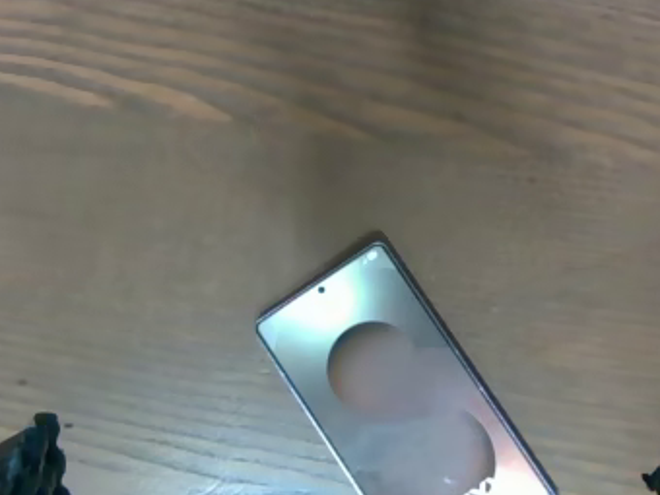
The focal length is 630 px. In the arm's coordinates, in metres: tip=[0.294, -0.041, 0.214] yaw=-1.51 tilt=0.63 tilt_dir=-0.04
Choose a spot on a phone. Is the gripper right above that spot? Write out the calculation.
Phone: at (443, 470)
Where the gripper would land: (339, 392)
Error right in the image ≈ 0.051 m
Error up in the image ≈ -0.037 m
Image right, in the arm's axes = (cos(yaw), sin(yaw)) = (cos(-1.51), sin(-1.51)) = (0.061, -0.998)
Image up, in the arm's axes = (-sin(yaw), cos(yaw)) = (0.998, 0.061)
Move = error right * image right + error up * image up = 0.051 * (0.061, -0.998) + (-0.037) * (0.998, 0.061) = (-0.034, -0.053) m
Goal = tip + move = (0.294, -0.041) + (-0.034, -0.053) = (0.260, -0.094) m
Distance to move = sqrt((-0.034)^2 + (-0.053)^2) = 0.063 m
Lined up (within 0.02 m)? 0.063 >= 0.02, so no
